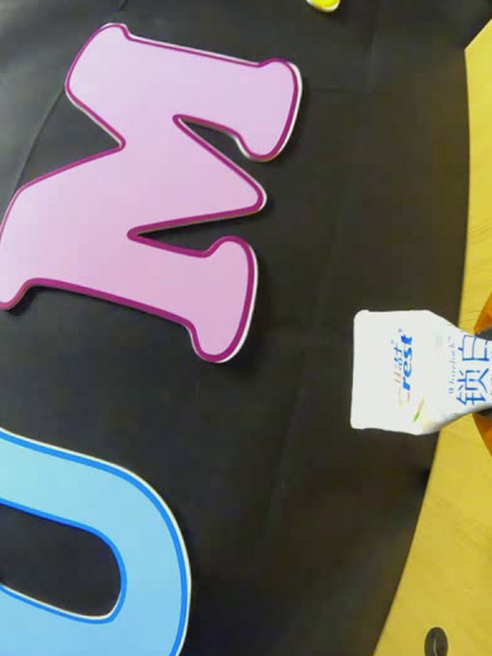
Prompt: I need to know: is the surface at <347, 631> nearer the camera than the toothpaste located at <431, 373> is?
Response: No

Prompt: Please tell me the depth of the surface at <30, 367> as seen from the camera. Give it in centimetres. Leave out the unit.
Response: 32.4

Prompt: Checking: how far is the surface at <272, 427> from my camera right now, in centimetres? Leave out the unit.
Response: 37.4

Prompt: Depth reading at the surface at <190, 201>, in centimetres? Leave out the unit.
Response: 35.9

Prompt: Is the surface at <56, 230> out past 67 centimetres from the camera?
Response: No

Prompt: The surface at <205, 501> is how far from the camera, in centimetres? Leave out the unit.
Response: 35.5

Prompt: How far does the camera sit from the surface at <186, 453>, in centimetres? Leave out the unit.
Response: 35.3

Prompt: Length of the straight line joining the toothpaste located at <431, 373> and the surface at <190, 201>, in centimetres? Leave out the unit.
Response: 30.3

